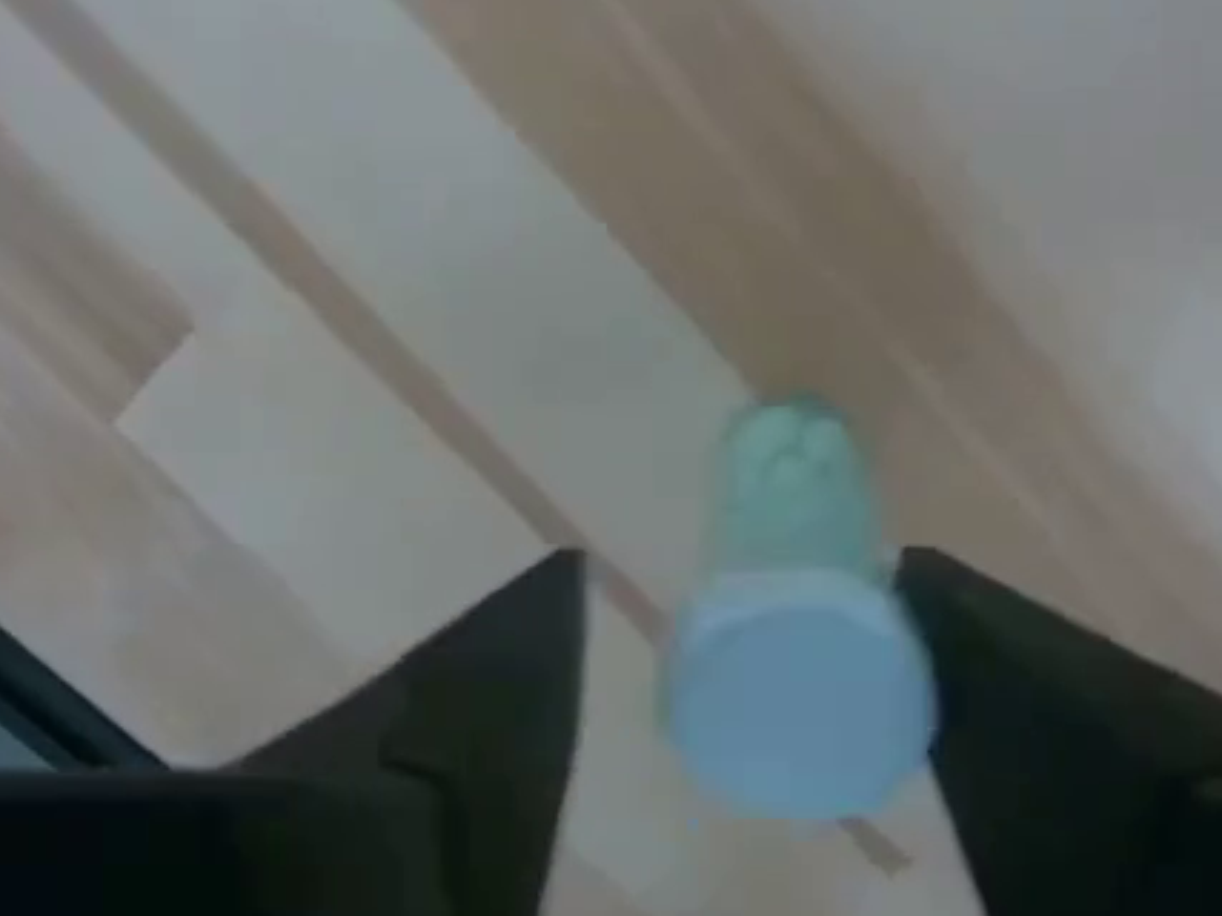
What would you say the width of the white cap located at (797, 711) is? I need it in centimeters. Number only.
2.6

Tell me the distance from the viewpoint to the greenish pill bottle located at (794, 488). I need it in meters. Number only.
0.117

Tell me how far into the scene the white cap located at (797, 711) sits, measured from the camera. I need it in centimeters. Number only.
9.1

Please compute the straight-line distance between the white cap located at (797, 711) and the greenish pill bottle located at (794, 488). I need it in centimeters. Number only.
3.3

